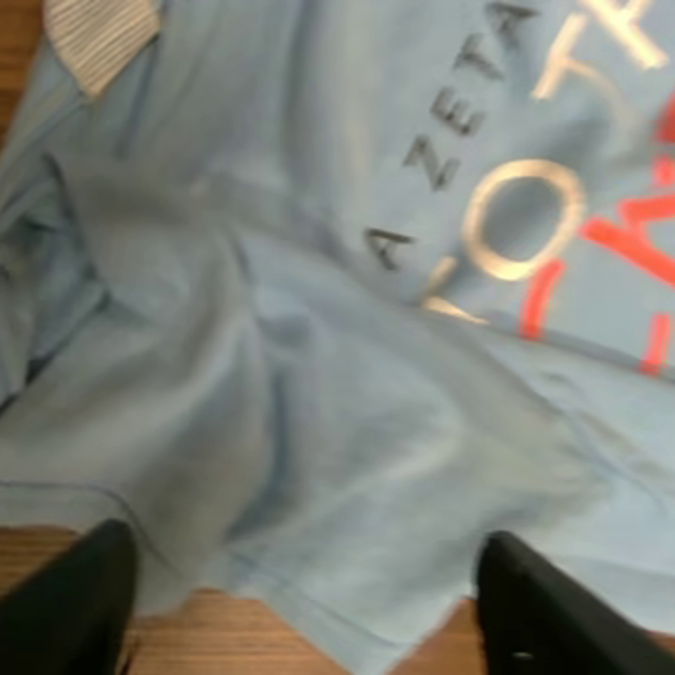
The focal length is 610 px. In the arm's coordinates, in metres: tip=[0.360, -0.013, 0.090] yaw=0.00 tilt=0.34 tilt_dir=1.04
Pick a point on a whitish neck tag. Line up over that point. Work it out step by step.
Whitish neck tag: pixel (102, 34)
Going straight down, the gripper lands at: (253, 398)
Error right in the image: about -0.039 m
Error up in the image: about 0.102 m
Image right, in the arm's axes = (cos(yaw), sin(yaw)) = (cos(0.00), sin(0.00)) = (1.000, 0.000)
Image up, in the arm's axes = (-sin(yaw), cos(yaw)) = (0.000, 1.000)
Move = error right * image right + error up * image up = -0.039 * (1.000, 0.000) + 0.102 * (0.000, 1.000) = (-0.039, 0.102) m
New position = tip + move = (0.360, -0.013) + (-0.039, 0.102) = (0.321, 0.089) m
Distance to move = sqrt((-0.039)^2 + 0.102^2) = 0.109 m
Already lined up (within 0.02 m)? 0.109 >= 0.02, so no
